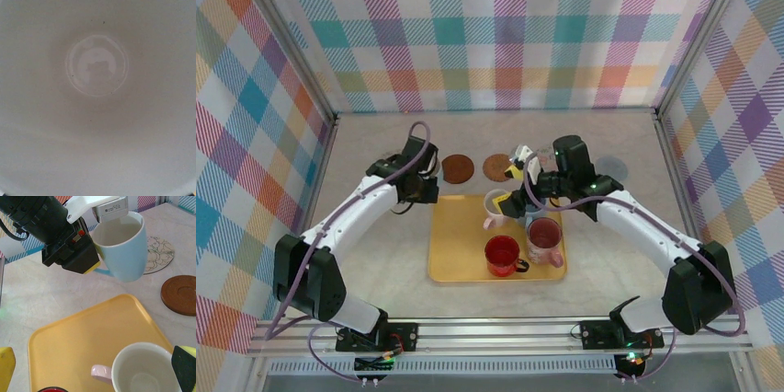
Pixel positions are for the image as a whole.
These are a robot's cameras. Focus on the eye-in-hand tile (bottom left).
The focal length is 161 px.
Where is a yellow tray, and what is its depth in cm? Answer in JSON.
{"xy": [85, 335], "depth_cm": 35.2}
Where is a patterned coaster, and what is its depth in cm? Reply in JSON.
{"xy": [161, 253], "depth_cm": 46.5}
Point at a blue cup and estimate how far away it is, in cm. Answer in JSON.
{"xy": [122, 249], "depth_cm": 22.9}
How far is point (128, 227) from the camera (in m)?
0.261
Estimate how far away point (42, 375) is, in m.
0.317
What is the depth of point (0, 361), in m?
0.080
